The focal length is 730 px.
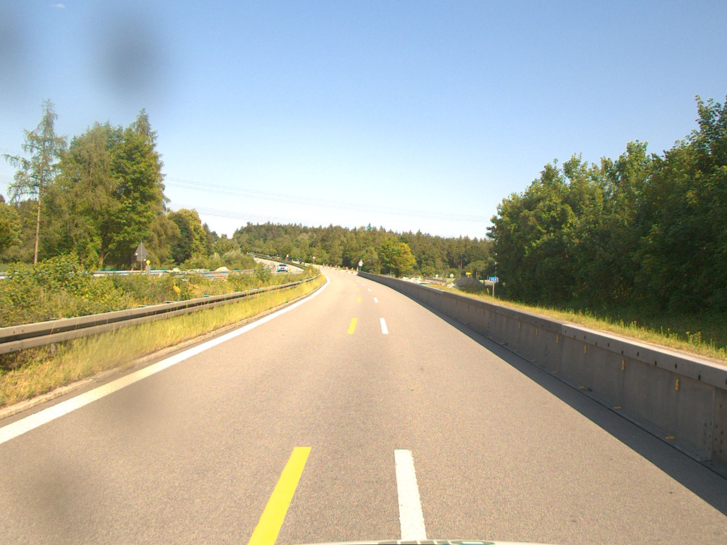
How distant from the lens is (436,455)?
242 inches

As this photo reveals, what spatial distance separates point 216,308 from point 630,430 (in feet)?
46.1

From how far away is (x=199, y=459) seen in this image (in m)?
6.03

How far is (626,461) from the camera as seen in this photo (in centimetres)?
593

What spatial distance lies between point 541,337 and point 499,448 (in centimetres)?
635

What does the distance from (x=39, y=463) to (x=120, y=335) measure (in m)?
6.56

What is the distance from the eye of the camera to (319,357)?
511 inches

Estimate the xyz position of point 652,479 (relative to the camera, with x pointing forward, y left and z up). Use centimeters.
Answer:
(534, -214, -146)

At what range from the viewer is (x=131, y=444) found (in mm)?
6600

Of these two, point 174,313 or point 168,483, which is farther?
point 174,313

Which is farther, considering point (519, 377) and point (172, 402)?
point (519, 377)

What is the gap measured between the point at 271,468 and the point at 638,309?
29.8 m

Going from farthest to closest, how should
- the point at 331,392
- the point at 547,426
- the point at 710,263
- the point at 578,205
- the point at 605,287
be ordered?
the point at 578,205 > the point at 605,287 > the point at 710,263 > the point at 331,392 > the point at 547,426

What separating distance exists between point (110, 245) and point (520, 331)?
52271mm

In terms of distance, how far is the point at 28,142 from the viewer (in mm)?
46586

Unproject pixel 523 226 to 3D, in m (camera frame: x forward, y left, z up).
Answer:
(55.12, -12.15, 3.33)

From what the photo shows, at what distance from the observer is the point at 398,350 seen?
46.5 feet

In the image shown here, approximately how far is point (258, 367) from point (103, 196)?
46.6 meters

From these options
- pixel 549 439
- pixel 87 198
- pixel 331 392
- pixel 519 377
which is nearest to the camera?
pixel 549 439

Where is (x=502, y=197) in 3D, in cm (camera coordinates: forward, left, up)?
(6499, -1242, 636)

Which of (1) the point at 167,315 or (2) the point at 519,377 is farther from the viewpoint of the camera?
(1) the point at 167,315

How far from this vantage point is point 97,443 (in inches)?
260

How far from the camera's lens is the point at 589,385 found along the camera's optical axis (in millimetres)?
9488
